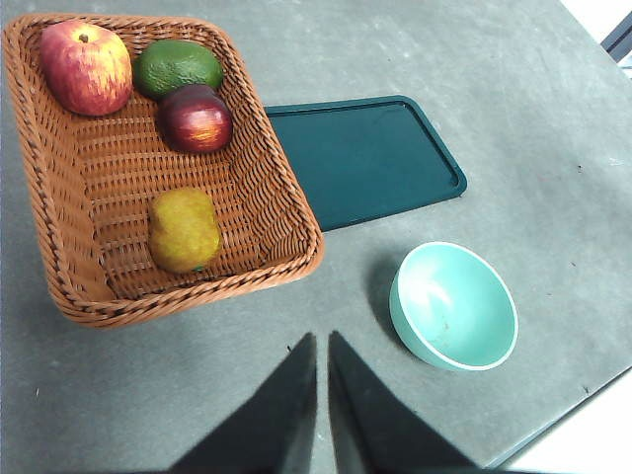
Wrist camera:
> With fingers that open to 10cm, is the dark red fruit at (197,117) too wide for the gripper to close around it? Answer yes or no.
No
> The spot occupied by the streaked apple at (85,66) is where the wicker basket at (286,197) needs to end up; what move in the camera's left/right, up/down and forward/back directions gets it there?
Left by 16.0cm, up by 10.4cm, back by 2.2cm
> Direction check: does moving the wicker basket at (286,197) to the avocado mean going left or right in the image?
Left
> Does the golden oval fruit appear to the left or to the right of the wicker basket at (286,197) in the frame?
Left
